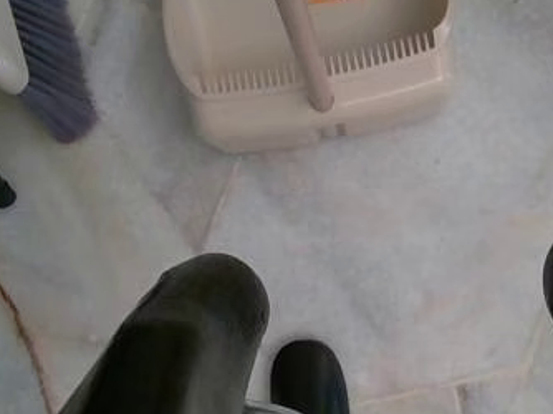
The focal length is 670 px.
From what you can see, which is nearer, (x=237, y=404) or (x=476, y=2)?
(x=237, y=404)

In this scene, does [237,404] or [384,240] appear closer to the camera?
[237,404]

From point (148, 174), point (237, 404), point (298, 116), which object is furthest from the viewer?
point (148, 174)

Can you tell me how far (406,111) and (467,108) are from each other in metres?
0.08

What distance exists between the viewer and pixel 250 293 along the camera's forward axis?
0.329ft

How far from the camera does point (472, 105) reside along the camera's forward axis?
0.65 metres

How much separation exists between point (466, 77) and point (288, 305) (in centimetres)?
28.4

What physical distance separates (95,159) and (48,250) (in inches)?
4.11

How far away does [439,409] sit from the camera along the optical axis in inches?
24.07

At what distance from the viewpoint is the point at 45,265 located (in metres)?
0.70

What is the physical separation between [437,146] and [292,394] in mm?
276

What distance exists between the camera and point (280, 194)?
67.2 cm

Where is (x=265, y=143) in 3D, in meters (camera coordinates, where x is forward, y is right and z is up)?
(0.647, -0.009, 0.060)

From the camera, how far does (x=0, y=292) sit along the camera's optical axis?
0.71m

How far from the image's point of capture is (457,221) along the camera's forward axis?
638mm

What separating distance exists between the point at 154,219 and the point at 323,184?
6.86 inches

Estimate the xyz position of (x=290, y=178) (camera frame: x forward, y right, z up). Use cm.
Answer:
(67.2, 1.5, 2.8)

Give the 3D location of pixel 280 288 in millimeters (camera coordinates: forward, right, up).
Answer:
(658, 5, -81)

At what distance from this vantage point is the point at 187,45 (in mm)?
679

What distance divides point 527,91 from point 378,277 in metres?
0.23

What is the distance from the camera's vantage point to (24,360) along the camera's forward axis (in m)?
0.69

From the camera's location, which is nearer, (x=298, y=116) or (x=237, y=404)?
(x=237, y=404)

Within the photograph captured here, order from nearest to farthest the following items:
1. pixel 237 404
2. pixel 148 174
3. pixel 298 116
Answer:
pixel 237 404, pixel 298 116, pixel 148 174
